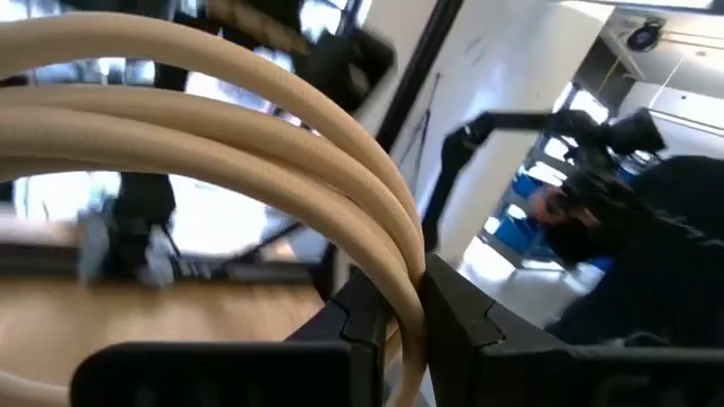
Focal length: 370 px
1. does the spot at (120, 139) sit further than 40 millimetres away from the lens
Yes
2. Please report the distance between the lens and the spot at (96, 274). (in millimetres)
Roughly 557 millimetres
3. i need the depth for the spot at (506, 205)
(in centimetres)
Roughly 379.7 centimetres
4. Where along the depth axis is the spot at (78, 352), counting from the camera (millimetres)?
Roughly 449 millimetres
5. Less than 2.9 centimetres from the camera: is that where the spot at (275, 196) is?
No
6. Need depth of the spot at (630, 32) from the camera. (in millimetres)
Roughly 3918 millimetres
